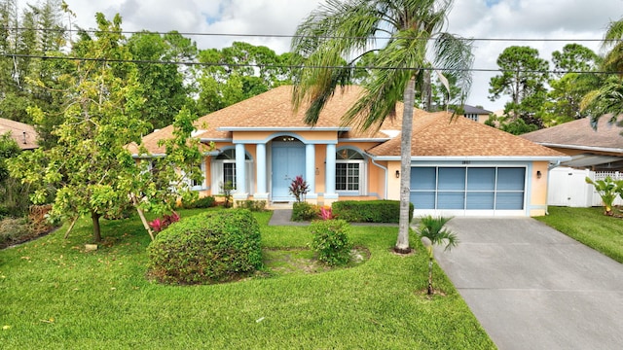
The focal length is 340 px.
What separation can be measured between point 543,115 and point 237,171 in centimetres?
3381

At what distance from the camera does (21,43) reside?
33719mm

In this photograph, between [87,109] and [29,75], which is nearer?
[87,109]

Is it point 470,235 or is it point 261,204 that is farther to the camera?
point 261,204

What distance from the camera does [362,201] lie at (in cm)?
1323

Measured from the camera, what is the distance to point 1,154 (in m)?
11.9

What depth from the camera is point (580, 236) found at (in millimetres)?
10906

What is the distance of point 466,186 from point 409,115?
265 inches

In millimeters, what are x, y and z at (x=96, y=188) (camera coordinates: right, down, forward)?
(-5330, 326, 8336)

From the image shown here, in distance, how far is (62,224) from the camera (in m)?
13.0

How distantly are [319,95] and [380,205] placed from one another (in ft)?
17.4

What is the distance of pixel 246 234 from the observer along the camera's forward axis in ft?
25.7

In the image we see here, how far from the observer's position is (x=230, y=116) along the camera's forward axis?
1870 cm

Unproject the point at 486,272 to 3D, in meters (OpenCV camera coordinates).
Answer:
(4.29, 2.40, 8.25)

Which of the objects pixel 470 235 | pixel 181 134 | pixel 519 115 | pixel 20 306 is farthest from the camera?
pixel 519 115

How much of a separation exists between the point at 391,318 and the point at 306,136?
404 inches

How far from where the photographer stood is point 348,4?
888 cm

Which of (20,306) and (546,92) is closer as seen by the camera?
(20,306)

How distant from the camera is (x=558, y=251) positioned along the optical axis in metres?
9.80

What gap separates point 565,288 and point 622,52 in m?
12.7

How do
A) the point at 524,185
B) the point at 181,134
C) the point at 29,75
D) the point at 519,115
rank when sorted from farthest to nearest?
the point at 519,115 → the point at 29,75 → the point at 524,185 → the point at 181,134

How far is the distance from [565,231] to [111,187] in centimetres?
1436

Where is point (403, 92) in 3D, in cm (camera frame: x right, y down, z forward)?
(231, -206, 842)
